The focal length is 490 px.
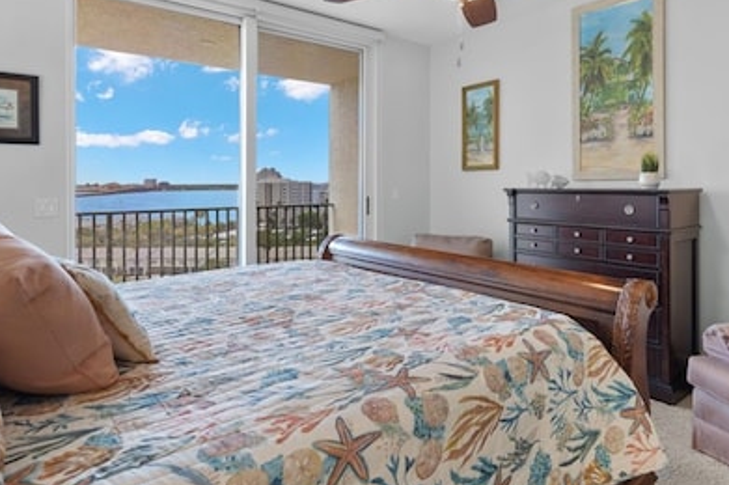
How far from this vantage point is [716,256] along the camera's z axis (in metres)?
2.72

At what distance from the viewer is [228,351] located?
1.44m

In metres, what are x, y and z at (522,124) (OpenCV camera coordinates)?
(1.34, -0.99, 3.87)

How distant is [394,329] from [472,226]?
3.14m

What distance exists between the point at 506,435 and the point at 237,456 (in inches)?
25.1

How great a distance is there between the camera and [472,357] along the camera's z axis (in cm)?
123

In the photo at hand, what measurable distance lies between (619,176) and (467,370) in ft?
8.58

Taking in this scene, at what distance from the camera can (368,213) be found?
4673 mm

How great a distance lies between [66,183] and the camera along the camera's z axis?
3.32 metres

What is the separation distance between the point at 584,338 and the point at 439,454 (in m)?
0.61

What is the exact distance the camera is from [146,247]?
209 inches

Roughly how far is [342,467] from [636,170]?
2973 millimetres

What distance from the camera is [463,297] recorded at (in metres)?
1.80

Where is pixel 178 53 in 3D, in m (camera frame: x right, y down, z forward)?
(-1.52, -1.61, 4.31)

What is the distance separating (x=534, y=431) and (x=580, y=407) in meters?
0.19

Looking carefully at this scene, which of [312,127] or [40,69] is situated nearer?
[40,69]

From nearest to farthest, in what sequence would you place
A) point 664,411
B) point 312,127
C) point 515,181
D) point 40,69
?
1. point 664,411
2. point 40,69
3. point 515,181
4. point 312,127

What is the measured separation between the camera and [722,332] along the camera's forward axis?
6.73 feet

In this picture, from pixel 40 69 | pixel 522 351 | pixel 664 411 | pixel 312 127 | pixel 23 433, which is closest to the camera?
pixel 23 433

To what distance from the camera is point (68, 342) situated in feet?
3.83

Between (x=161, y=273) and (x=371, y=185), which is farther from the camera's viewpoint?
(x=161, y=273)

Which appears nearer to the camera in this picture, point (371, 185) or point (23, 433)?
point (23, 433)

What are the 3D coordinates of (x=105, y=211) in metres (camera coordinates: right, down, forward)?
(-2.26, -0.31, 4.88)
